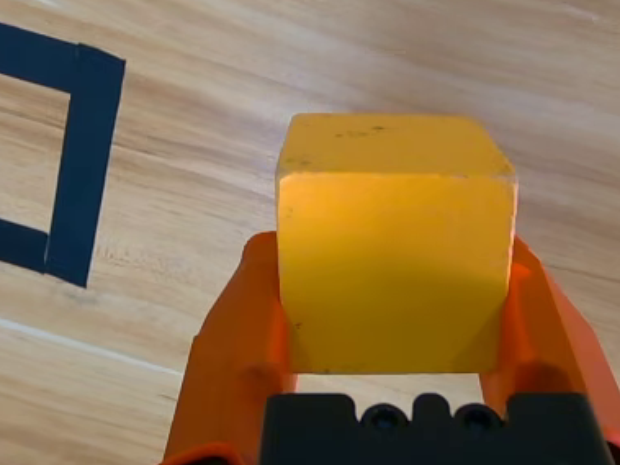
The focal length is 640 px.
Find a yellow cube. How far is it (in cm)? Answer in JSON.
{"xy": [396, 203], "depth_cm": 11.3}
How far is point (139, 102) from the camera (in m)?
0.26
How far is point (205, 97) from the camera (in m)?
0.25
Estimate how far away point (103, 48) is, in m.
0.25
